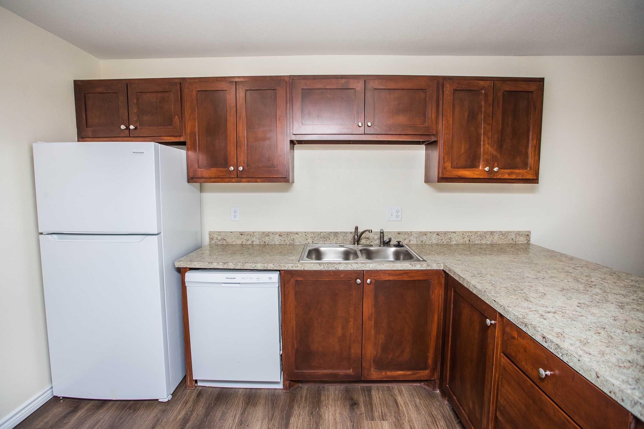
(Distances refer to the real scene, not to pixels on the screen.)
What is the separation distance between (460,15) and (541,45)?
835mm

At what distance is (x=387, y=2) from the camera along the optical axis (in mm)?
1559

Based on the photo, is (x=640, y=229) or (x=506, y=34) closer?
(x=506, y=34)

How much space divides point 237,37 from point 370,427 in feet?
8.40

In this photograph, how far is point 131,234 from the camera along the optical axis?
168 centimetres

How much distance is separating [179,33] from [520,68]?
2496 mm

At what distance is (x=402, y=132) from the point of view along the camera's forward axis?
1940 mm

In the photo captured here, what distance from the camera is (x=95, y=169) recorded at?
1.64m

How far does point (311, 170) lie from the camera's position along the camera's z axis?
229 centimetres

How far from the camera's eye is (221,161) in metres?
2.01

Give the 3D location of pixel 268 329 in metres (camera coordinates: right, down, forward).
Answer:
(-0.34, 0.73, 1.80)

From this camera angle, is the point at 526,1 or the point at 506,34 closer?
the point at 526,1

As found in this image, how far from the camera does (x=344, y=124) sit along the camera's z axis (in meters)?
1.95

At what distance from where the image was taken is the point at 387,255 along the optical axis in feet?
7.22

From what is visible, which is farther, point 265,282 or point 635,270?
point 635,270

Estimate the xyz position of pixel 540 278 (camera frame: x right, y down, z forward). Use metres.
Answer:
(1.09, 0.32, 1.43)

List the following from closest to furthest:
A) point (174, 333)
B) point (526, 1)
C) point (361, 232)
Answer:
point (526, 1)
point (174, 333)
point (361, 232)

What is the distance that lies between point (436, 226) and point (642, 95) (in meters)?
1.83

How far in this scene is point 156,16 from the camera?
1.68m

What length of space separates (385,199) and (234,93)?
136 cm

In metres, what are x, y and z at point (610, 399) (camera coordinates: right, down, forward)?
(0.73, 0.47, 0.72)

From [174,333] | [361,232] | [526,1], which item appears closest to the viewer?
[526,1]

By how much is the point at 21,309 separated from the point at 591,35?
3.97m
